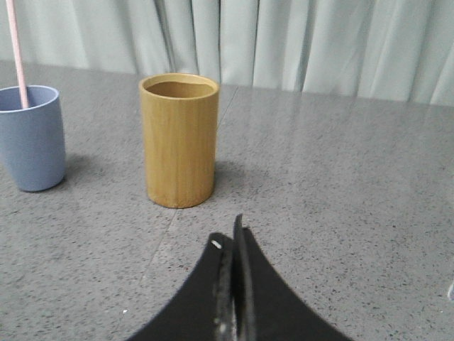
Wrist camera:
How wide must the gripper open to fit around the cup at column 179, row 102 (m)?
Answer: 0.076m.
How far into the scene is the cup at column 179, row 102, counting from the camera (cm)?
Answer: 32.9cm.
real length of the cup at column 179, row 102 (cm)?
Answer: 15.1cm.
